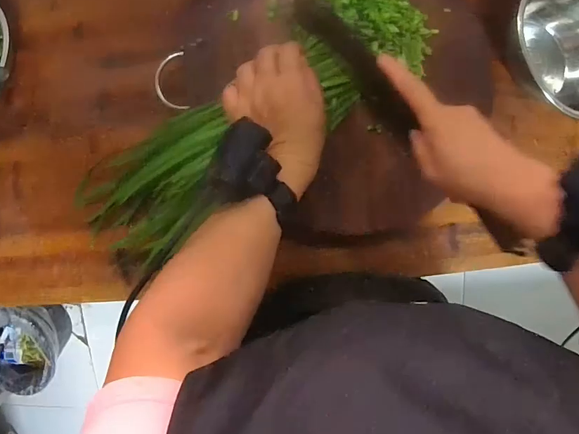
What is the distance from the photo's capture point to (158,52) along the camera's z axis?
1.370ft

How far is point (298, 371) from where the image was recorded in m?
0.192

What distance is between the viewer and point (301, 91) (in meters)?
0.360

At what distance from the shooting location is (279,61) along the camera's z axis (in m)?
0.366

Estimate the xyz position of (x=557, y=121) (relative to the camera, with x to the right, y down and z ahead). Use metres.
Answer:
(0.353, -0.130, 0.479)

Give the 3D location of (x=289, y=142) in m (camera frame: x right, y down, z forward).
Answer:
(0.000, -0.061, 0.352)

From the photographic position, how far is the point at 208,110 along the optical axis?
402 millimetres

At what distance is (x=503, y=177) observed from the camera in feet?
0.900

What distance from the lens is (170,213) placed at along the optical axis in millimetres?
410

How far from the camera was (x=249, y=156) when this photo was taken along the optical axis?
1.043 feet

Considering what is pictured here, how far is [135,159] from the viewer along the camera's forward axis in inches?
16.53
